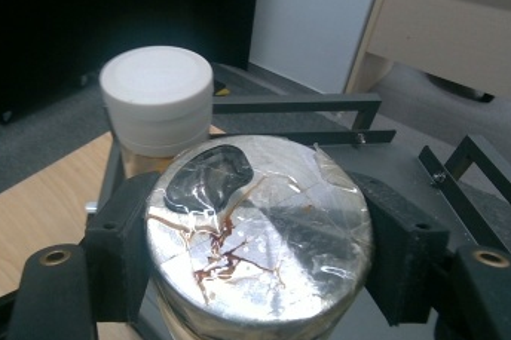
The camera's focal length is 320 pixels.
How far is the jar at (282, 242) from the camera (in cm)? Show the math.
Physical size ~ 5.1 cm
Endpoints: (147, 242), (373, 242)
Size in pixels = 373 - 147 = 226 px
Depth = focal length * physical size / size in pixels = 320 * 5.1 / 226 = 7.2 cm
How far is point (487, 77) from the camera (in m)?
1.192
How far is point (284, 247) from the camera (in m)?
0.069
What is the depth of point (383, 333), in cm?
21.1
